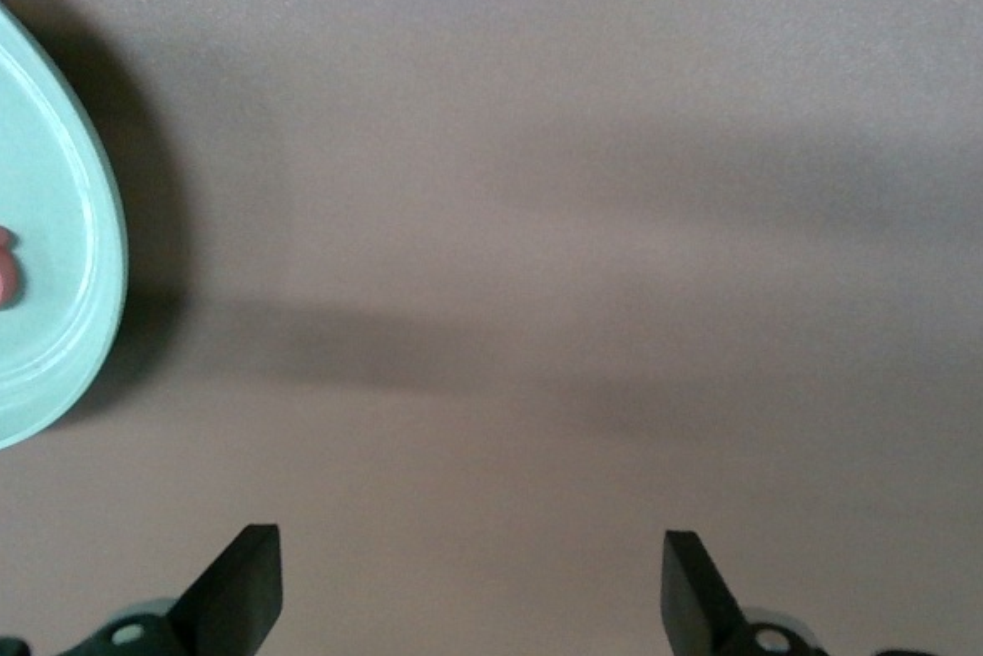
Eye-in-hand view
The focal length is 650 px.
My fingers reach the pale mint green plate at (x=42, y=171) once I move 6.3 inches to the left, 4.3 inches up and 3.0 inches forward.
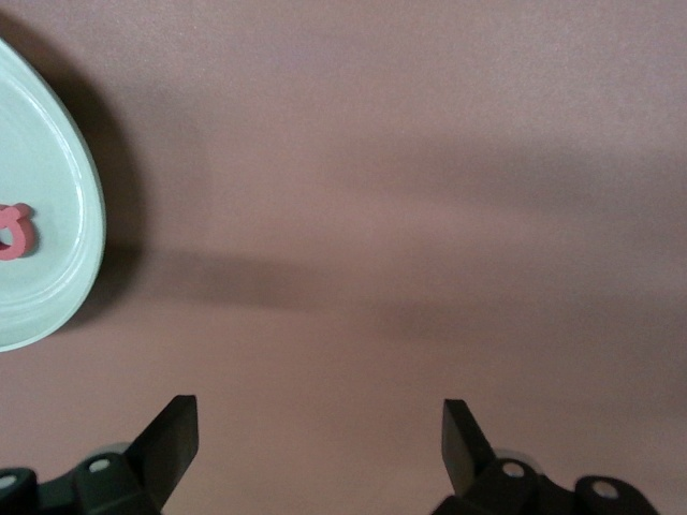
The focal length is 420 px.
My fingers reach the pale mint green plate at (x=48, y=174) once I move 6.2 inches to the left, 4.1 inches up and 3.1 inches forward.
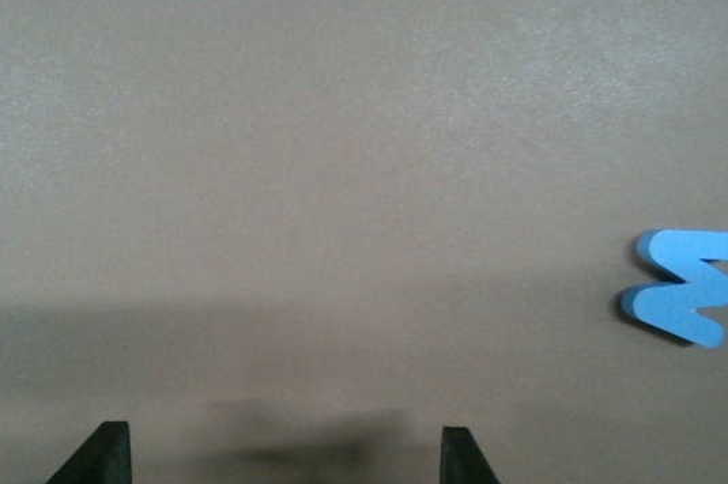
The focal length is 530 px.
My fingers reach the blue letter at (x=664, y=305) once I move 4.8 inches to the right, 1.8 inches up and 0.4 inches forward.
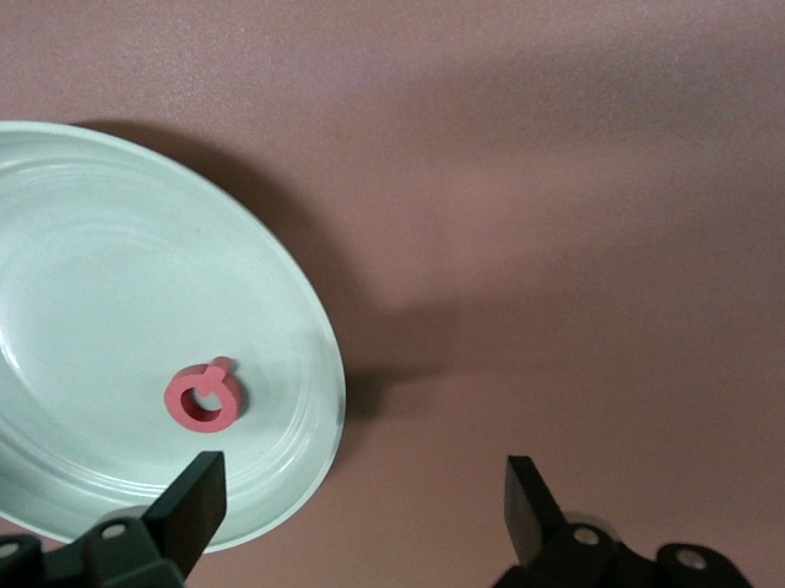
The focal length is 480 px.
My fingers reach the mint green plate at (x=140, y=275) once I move 3.8 inches to the left, 2.7 inches up and 1.5 inches forward.
